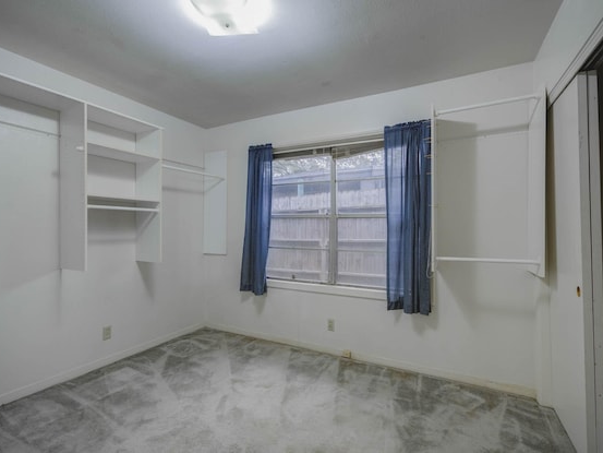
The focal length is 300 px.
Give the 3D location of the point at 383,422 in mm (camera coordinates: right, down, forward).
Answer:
(526, 1264, 1951)

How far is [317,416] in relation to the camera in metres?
2.02

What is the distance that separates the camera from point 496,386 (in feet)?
7.71

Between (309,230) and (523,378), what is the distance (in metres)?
2.14

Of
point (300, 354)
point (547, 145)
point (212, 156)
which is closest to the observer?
point (547, 145)

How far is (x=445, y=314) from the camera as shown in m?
2.54

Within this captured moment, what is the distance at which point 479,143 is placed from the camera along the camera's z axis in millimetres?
2433

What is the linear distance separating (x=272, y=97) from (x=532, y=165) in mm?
2223

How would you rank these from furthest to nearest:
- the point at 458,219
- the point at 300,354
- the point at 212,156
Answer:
1. the point at 212,156
2. the point at 300,354
3. the point at 458,219

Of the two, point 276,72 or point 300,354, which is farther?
point 300,354

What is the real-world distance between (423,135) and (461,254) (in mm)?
1028

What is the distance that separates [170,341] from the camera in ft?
10.9

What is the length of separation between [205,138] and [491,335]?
366 cm

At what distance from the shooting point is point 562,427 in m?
1.91

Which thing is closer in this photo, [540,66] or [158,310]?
[540,66]

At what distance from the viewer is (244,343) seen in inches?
129

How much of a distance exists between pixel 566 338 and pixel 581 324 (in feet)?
0.97

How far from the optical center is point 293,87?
8.94 ft

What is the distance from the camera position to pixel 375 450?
1.71 m

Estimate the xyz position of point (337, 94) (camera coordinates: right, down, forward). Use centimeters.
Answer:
(34, -125, 286)

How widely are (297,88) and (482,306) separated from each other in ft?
7.93

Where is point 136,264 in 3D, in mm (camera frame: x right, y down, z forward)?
(-1670, 386, 3035)

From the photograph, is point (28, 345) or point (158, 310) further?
point (158, 310)
